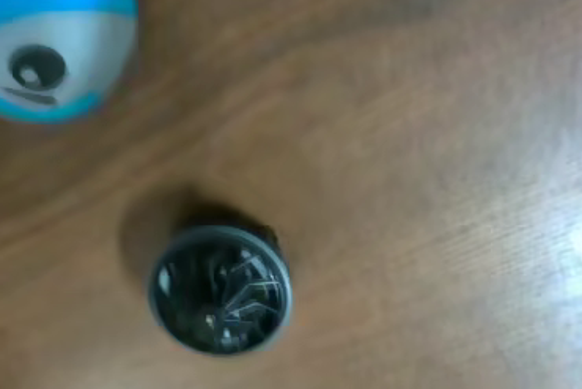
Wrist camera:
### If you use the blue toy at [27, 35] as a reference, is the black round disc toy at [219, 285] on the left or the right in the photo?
Right

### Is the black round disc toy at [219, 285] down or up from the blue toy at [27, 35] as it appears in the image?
Down

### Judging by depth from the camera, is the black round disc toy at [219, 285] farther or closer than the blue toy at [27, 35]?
Farther

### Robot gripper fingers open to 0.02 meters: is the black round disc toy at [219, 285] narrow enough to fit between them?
No

